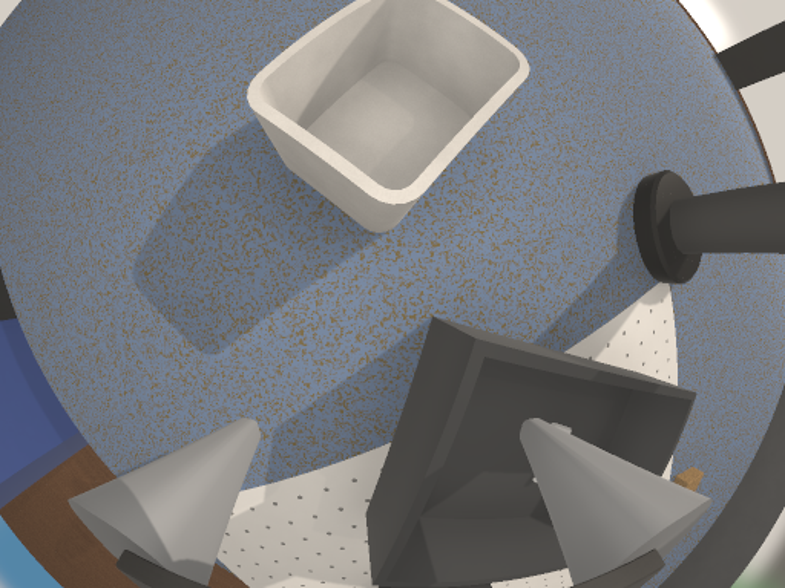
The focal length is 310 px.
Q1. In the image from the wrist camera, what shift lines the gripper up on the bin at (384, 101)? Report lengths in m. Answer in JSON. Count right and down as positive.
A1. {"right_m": -0.003, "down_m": -0.134}

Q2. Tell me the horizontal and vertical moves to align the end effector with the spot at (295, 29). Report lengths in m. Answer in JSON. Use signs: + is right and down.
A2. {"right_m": -0.060, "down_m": -0.197}

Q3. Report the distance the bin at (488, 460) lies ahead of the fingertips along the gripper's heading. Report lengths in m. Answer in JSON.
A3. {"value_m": 0.051}

